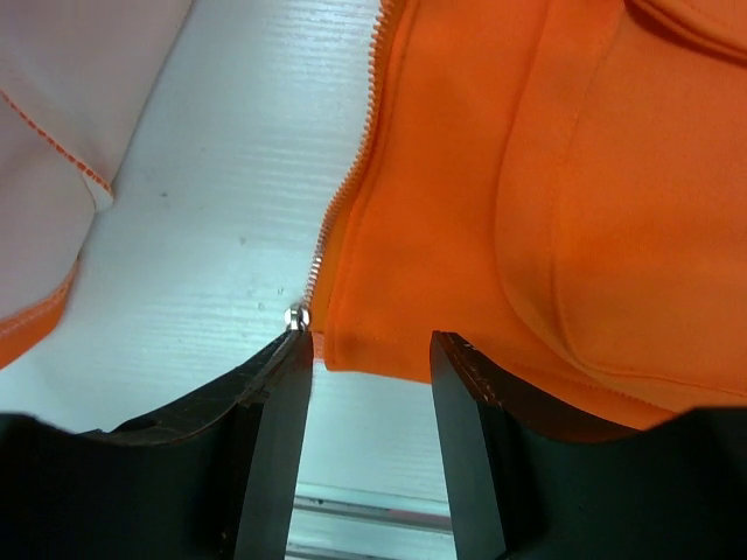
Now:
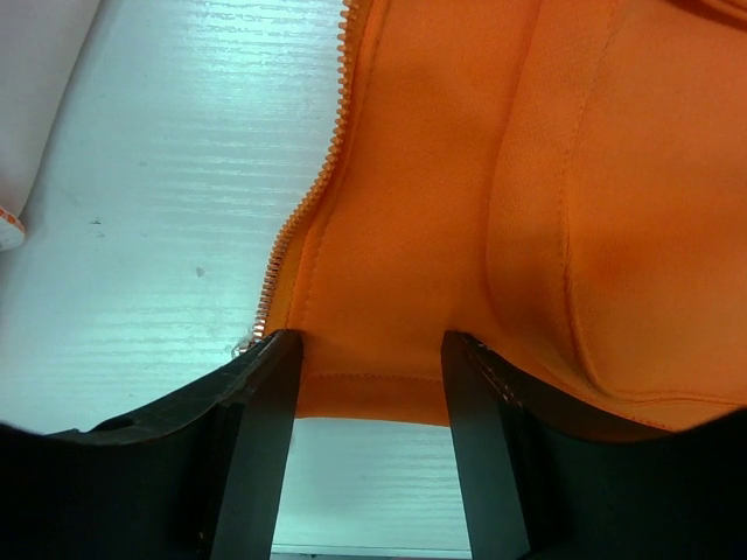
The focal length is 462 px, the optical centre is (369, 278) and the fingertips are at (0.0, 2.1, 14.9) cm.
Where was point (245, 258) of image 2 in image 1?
[279, 231]
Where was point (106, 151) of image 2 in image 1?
[177, 137]
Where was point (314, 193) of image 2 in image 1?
[351, 178]
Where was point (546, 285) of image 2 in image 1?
[537, 269]
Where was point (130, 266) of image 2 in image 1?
[187, 232]
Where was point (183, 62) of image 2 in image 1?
[242, 68]
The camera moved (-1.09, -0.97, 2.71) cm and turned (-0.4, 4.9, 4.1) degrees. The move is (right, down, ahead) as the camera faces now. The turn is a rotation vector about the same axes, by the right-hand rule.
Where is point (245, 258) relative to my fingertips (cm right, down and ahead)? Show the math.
Match in image 1: (279, 231)
Lens distortion: small
With the camera's turn undone = (279, 231) rotated by (0.4, -4.9, -4.1) degrees = (234, 235)
Parallax in y = 235 - 258 = -23 px
Pixels from centre = 235 - 278 = -43 px
Depth = (focal length * move down - pixels from centre * move ahead) / parallax = (462 * (-0.97) - (-43) * 2.71) / (-23) = (-448.14 - (-116.53)) / (-23) = -331.61 / (-23) = 14.4 cm
Right of the camera = (x - centre x) * depth / focal length = (245 - 369) * 14.4 / 462 = -3.9 cm
Down from the camera = (y - centre y) * depth / focal length = (258 - 278) * 14.4 / 462 = -0.6 cm
Offset = (right, down, depth) - fingertips = (-3.9, -0.6, 14.4) - (0.0, 2.1, 14.9) = (-3.9, -2.7, -0.5) cm
Between the fingers? no
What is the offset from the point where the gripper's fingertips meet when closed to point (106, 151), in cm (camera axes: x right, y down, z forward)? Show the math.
Match in image 1: (177, 137)
Lens distortion: small, but the parallax is too slight for a reliable depth
Estimated depth ≈ 13.6 cm
Right of the camera = (x - centre x) * depth / focal length = (106 - 369) * 13.6 / 462 = -7.7 cm
Down from the camera = (y - centre y) * depth / focal length = (151 - 278) * 13.6 / 462 = -3.7 cm
Offset = (right, down, depth) - fingertips = (-7.7, -3.7, 13.6) - (0.0, 2.1, 14.9) = (-7.7, -5.8, -1.3) cm
Between the fingers? no
